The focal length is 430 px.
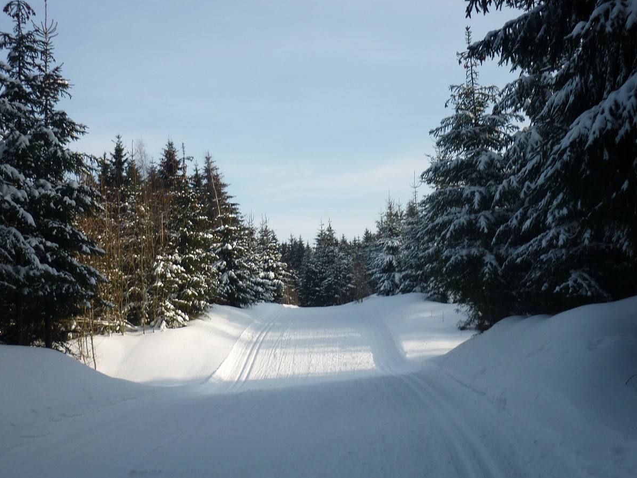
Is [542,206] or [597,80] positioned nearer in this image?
[597,80]

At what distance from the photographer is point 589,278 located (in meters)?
8.32

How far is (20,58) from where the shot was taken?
1082cm

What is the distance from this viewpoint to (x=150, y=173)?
88.8 ft

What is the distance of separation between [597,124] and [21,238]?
34.7 feet

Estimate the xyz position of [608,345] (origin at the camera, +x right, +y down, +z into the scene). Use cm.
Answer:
(415, 152, 610)

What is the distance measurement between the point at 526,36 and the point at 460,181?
7.11m

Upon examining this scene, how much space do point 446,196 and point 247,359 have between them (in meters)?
9.29

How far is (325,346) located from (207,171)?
2355 centimetres

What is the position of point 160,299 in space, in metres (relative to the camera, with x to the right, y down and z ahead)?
(-6.89, 2.66, 18.68)

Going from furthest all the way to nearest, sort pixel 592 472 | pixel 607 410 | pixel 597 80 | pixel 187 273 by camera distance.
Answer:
pixel 187 273
pixel 597 80
pixel 607 410
pixel 592 472

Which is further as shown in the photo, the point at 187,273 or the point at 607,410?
the point at 187,273

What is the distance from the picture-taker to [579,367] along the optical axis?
5.92 metres

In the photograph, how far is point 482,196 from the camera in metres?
12.2

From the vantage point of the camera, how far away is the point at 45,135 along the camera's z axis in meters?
10.1

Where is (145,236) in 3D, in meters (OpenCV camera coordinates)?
(-7.43, -0.12, 18.40)

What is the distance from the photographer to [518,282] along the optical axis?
11476 millimetres

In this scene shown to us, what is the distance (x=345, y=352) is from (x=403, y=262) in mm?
17908

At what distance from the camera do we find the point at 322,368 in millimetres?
14121

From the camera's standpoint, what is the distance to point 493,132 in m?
13.4

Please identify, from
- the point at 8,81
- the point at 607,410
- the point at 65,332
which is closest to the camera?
the point at 607,410

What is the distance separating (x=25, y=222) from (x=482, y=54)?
401 inches

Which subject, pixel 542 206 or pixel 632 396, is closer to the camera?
pixel 632 396
